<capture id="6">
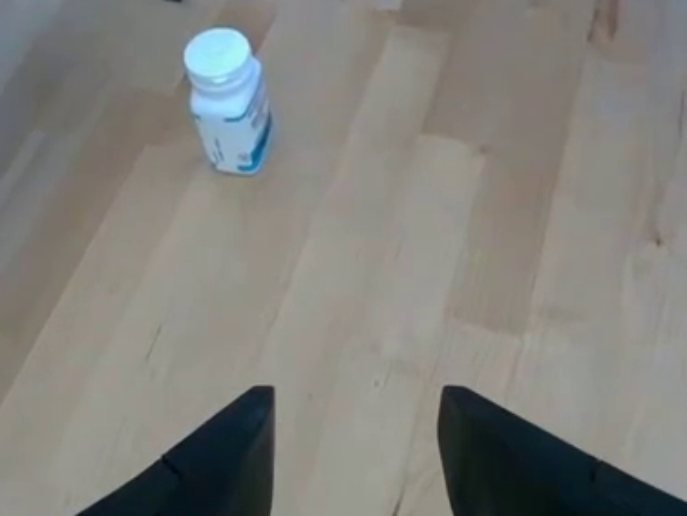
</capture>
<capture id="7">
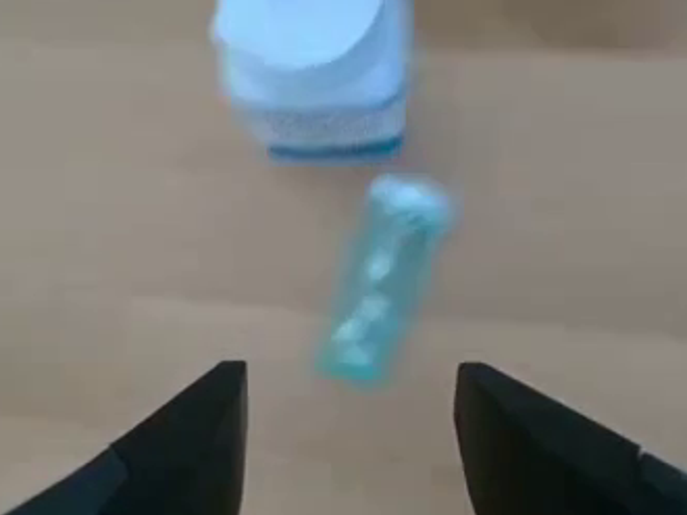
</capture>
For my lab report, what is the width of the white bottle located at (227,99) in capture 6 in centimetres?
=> Somewhere near 4.8 cm.
